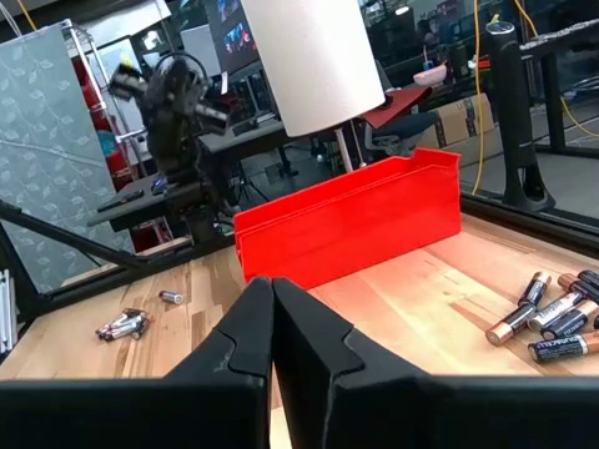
**Question:** With sorted(objs, key=lambda o: -o.x), would the silvery Energizer battery at pixel (563,304) appear after or before a detection at the image's centre column?
**Answer:** Before

**Question:** In which direction, right or left, would the silvery Energizer battery at pixel (563,304) travel across the frame if it were brought toward the middle?
**Answer:** Left

